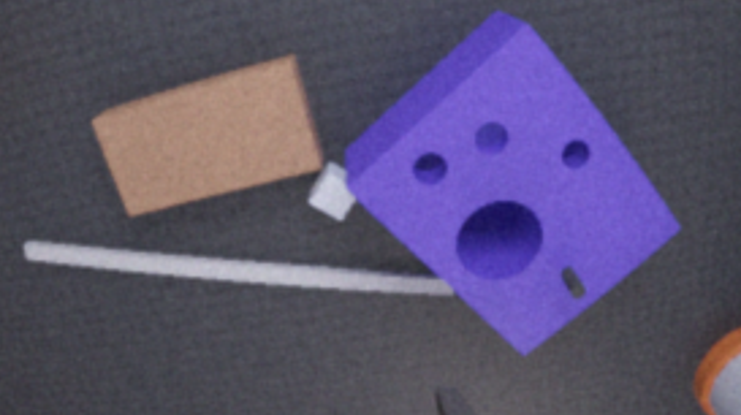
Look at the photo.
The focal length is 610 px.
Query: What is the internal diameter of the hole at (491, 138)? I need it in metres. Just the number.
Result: 0.018
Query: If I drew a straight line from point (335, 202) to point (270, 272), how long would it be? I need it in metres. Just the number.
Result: 0.073
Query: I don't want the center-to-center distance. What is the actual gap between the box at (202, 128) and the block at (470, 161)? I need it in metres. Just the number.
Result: 0.014
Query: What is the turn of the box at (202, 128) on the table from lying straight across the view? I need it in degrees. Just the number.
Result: 13
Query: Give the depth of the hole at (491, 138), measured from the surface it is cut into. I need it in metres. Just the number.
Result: 0.011
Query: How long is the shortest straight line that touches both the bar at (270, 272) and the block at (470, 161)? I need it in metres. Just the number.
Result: 0.010
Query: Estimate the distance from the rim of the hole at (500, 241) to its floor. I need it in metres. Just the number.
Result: 0.059
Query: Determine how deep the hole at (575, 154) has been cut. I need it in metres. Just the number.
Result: 0.018
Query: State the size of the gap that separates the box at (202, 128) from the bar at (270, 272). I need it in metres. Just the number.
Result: 0.038
